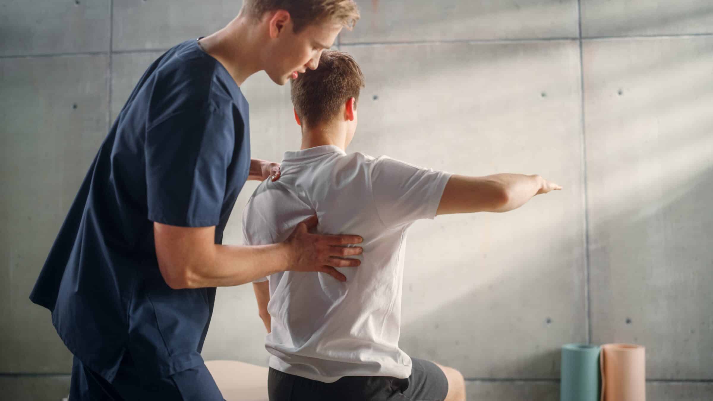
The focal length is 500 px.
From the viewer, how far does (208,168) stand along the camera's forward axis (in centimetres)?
89

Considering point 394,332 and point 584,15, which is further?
point 584,15

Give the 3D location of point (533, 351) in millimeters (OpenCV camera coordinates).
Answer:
(1044, 893, 2951)

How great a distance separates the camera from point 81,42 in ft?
10.5

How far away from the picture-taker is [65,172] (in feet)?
10.5

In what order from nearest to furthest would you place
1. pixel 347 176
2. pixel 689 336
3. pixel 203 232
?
pixel 203 232 → pixel 347 176 → pixel 689 336

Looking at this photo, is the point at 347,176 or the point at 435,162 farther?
the point at 435,162

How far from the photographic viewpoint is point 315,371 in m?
1.20

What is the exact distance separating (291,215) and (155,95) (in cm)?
49

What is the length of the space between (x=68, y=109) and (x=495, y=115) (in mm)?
2687

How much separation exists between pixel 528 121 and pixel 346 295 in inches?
86.3

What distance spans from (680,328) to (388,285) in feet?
8.35

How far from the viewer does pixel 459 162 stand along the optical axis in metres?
3.02

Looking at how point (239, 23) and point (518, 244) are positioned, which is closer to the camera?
point (239, 23)

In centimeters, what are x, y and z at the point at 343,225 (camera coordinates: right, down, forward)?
(-3, 6, 121)

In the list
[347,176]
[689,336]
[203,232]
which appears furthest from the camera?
[689,336]

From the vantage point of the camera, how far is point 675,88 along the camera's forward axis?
9.82 feet

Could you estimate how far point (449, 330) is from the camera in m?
2.98

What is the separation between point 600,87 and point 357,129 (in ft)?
4.86

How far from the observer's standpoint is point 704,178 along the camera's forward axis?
297 cm

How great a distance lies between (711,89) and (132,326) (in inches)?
133

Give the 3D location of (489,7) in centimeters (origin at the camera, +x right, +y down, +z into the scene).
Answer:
(81, -118, 304)

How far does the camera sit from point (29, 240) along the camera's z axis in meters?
3.18
